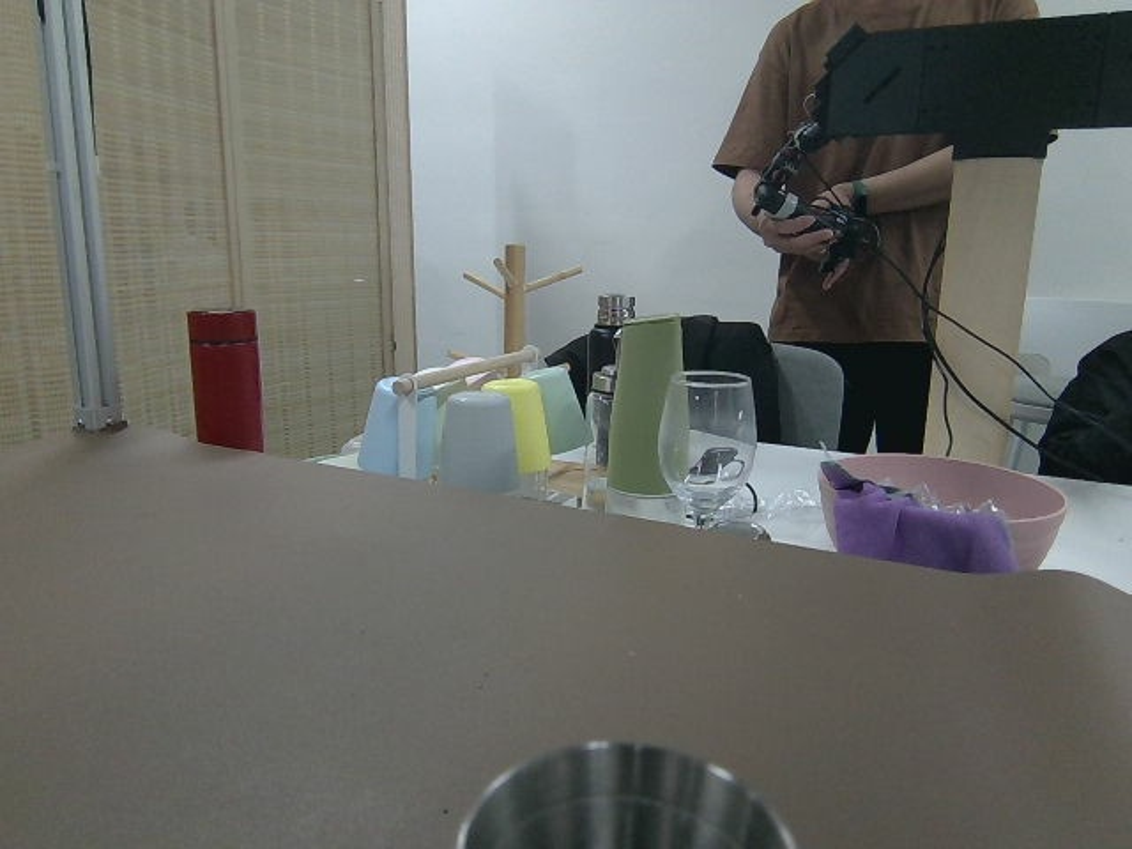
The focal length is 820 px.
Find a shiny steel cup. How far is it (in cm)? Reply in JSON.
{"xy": [595, 795], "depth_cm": 30.0}
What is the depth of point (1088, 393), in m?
1.27
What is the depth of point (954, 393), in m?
1.03
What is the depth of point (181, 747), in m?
0.33
